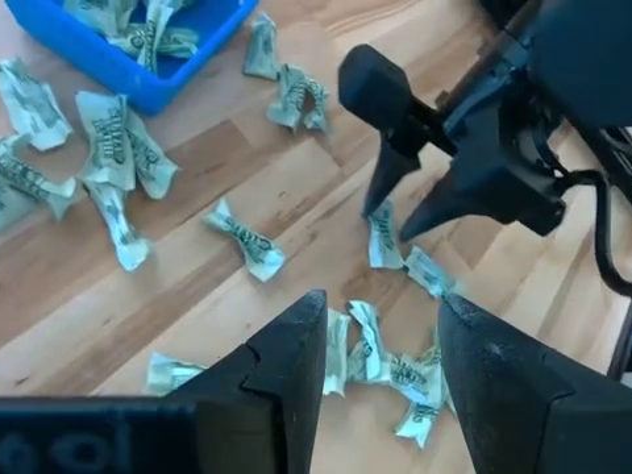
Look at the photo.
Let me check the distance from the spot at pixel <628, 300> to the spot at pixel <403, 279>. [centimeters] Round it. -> 34 cm
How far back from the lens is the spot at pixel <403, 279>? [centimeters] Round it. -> 34 cm
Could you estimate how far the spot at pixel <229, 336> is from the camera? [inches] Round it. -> 10 in
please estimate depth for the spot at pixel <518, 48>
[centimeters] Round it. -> 23 cm
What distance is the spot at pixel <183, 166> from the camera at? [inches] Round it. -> 11 in
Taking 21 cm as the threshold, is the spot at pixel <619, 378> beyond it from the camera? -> yep
